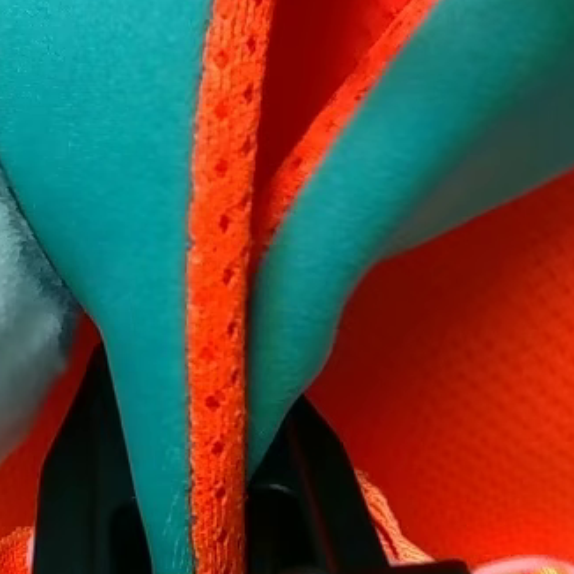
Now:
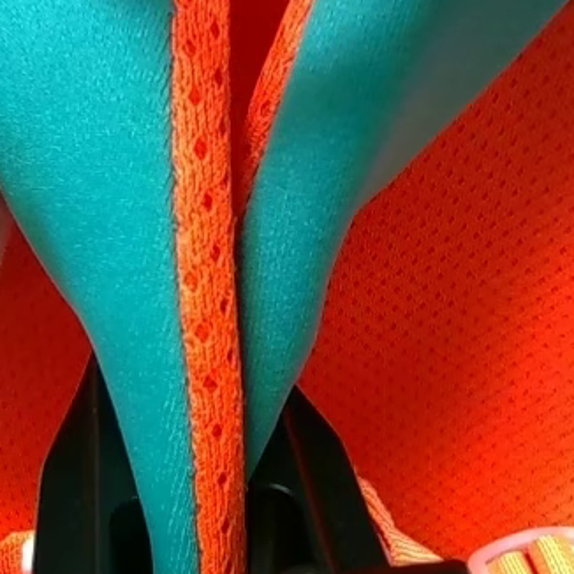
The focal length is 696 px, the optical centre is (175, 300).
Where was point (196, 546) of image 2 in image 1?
moved
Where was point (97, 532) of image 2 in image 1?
on the gripper
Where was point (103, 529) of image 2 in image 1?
on the gripper
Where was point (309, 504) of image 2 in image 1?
on the gripper
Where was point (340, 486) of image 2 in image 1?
on the gripper
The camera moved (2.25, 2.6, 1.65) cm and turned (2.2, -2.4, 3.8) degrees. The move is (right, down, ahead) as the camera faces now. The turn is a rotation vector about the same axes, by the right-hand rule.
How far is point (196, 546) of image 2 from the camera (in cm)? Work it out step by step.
Match in image 1: it moved, so can't triangulate
Depth by eye ≈ 8.1 cm
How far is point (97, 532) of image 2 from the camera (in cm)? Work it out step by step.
Match in image 1: it moves with the camera, so can't triangulate
Depth by eye ≈ 8.0 cm
